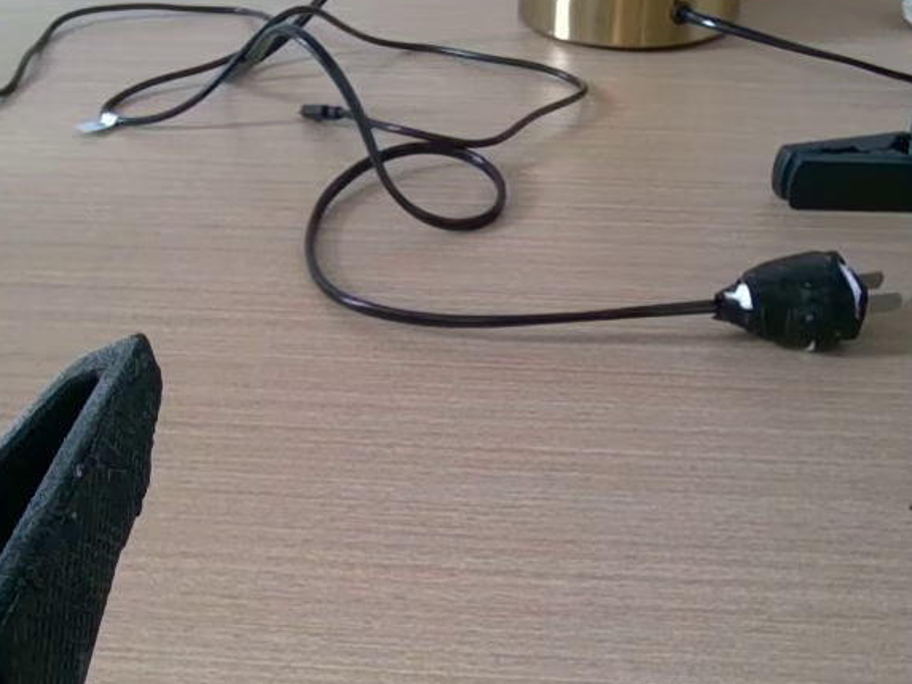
Looking through the camera, the black plug at pixel (804, 298) is about 0.300 meters away.
Measured across, the black plug at pixel (804, 298) comes to 0.028 meters.
